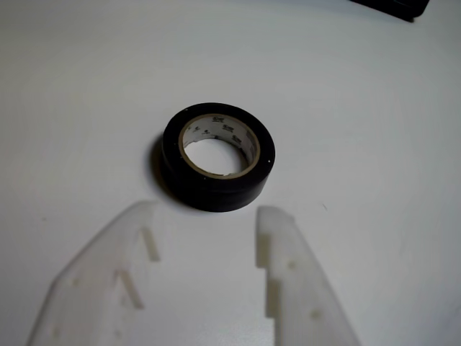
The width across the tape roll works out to 15 centimetres.
